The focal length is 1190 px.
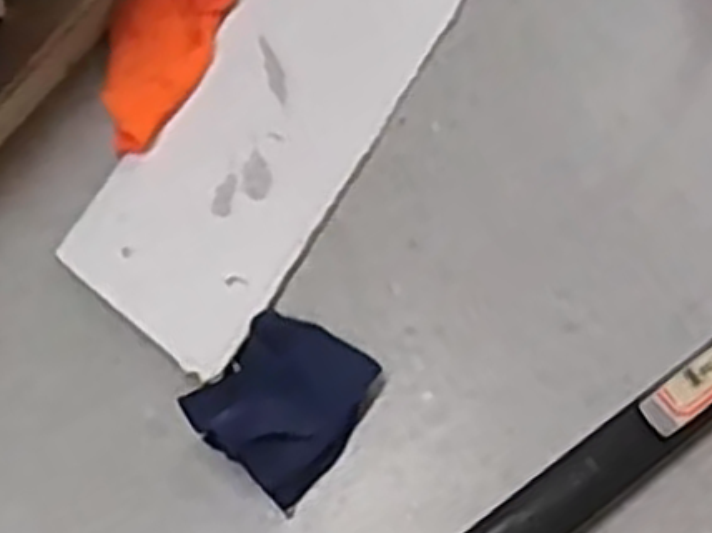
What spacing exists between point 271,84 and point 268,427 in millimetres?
101

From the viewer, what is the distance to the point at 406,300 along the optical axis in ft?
0.95

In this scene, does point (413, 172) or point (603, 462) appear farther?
point (413, 172)

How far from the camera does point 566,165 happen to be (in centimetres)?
30.4

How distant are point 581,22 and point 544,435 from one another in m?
0.12

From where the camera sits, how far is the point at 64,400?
0.942ft

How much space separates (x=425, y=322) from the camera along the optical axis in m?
0.29

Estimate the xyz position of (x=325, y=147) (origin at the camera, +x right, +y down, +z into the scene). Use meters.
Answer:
(-0.008, -0.031, 0.310)

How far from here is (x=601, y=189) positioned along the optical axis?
0.983 ft

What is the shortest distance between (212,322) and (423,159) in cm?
6.9

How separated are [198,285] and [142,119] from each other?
0.05m

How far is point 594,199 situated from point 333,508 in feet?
0.33

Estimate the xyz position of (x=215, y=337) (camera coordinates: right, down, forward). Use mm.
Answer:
(-34, 17, 285)

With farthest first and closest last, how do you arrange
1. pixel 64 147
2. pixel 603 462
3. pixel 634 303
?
pixel 64 147 → pixel 634 303 → pixel 603 462

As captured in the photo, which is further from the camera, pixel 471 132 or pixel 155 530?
pixel 471 132

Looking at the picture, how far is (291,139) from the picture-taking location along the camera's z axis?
31.2 cm

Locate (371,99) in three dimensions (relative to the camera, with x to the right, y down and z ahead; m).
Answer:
(0.004, -0.044, 0.316)

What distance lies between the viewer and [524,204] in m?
0.30

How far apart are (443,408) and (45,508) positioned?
0.311 ft

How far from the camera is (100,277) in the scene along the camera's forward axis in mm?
296

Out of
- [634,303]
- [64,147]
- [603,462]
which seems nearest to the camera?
[603,462]

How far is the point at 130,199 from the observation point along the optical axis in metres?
0.31

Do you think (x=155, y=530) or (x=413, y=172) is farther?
(x=413, y=172)
